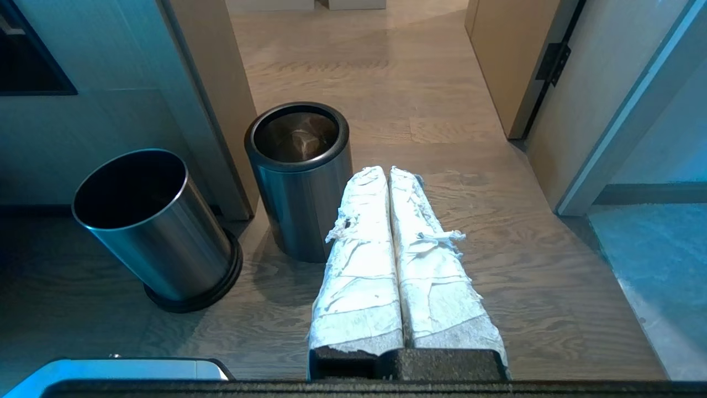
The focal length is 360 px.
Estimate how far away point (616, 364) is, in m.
0.706
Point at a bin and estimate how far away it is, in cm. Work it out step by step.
Pixel: (298, 151)
Edge pixels: (293, 103), (307, 261)
Size in the image = sqrt((307 - 293)^2 + (261 - 103)^2) = 159 px
Physical size: about 37.1 cm
Depth = focal length * physical size / size in the image = 360 * 37.1 / 159 = 84.0 cm
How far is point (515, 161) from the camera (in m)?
1.078
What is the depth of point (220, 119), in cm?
73.9
